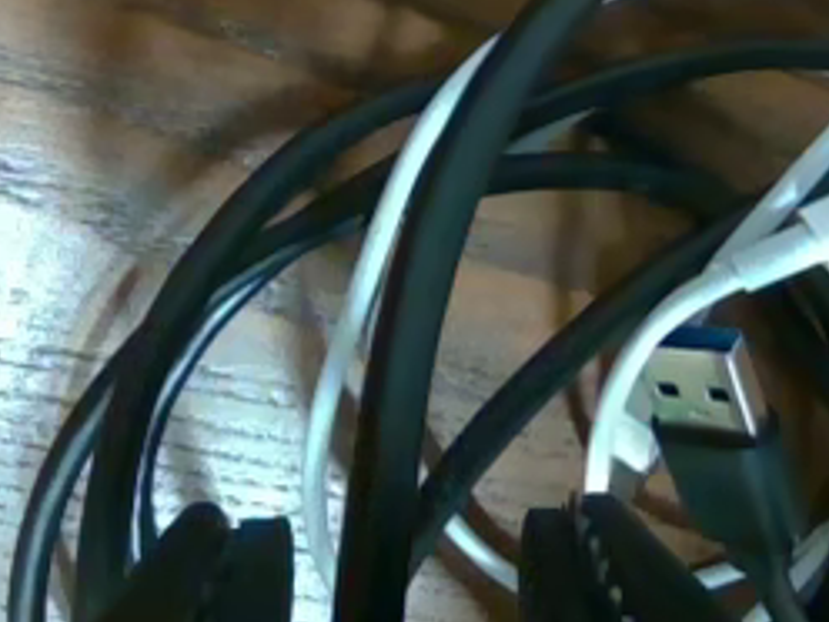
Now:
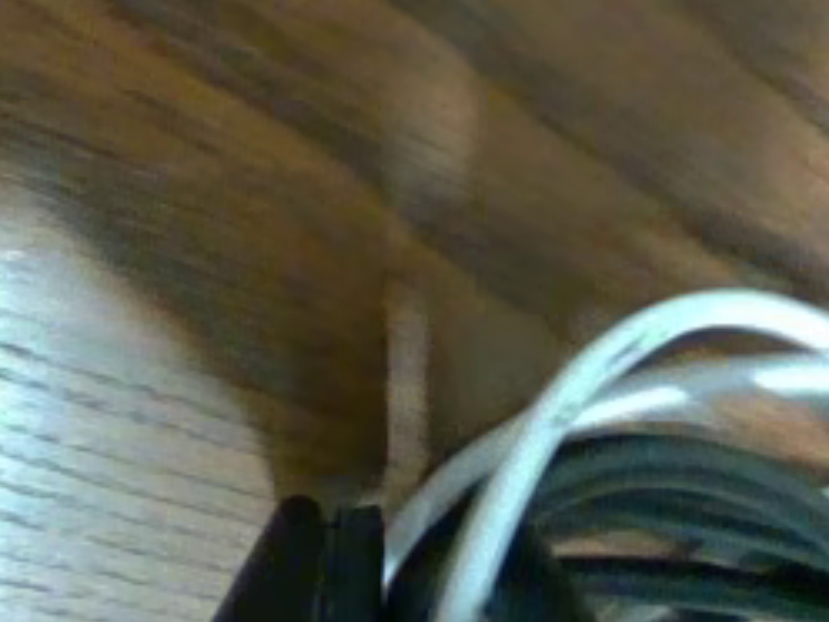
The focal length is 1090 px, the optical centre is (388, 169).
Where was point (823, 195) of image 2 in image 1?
[230, 73]
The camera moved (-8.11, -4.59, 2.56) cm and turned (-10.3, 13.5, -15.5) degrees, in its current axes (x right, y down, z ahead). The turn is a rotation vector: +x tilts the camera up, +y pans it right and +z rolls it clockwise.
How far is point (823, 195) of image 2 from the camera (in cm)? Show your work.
Same point in image 1: (230, 73)
Lens distortion: small
Without the rotation = (230, 73) rotated by (10.3, -13.5, 15.5) degrees = (8, -222)
Disparity in x = 8 - 823 = -815 px
Pixels from centre = 8 - 388 = -380 px
Depth = (focal length · move right - pixels from centre · move ahead) / disparity = (1090 · (-8.11) - (-380) · 2.56) / (-815) = (-8839.9 - (-972.8)) / (-815) = -7867.1 / (-815) = 9.7 cm
